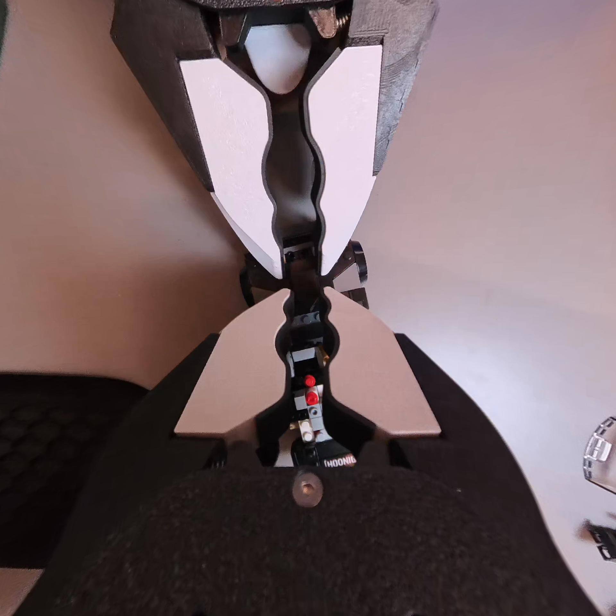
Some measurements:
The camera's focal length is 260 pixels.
What's the depth of the surface at (13, 21) in this frame?
[1] 17.9 centimeters [2] 38.0 centimeters
=> 1
Tell me the distance from the viewpoint to the surface at (206, 48).
[1] 14.9 centimeters [2] 4.6 centimeters [3] 2.5 centimeters [4] 8.2 centimeters
=> 4
Is distance camera to the surface at (284, 224) smaller than 10 centimeters?
[1] No [2] Yes
=> 1
How much distance lies between the surface at (284, 224) and the surface at (13, 21), point to point?
[1] 23.3 centimeters [2] 32.9 centimeters
=> 1
